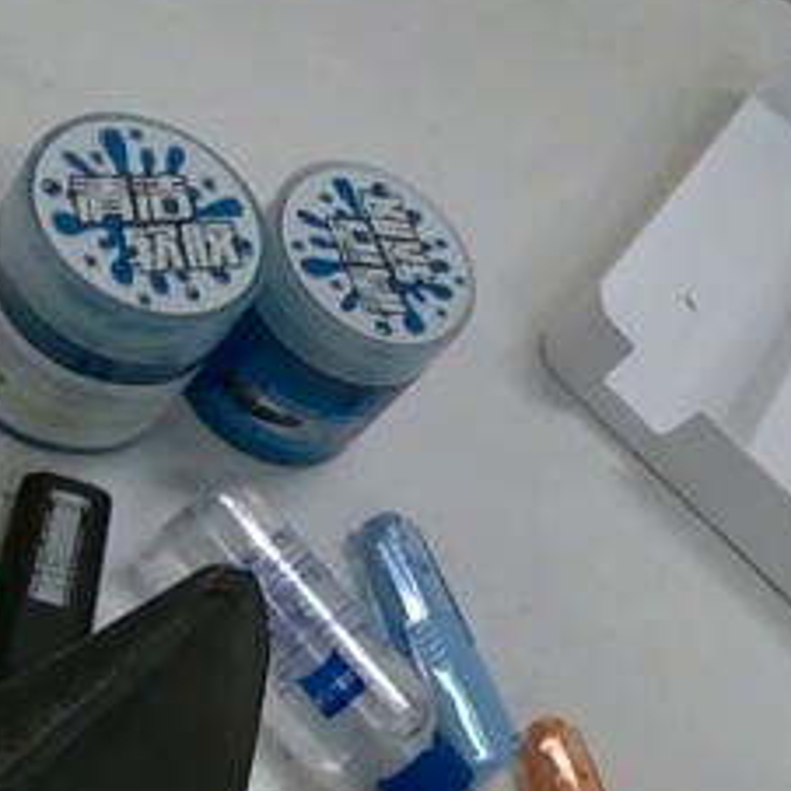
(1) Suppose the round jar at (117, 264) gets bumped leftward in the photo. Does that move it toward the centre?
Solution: No
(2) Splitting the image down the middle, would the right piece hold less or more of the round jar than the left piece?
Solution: Less
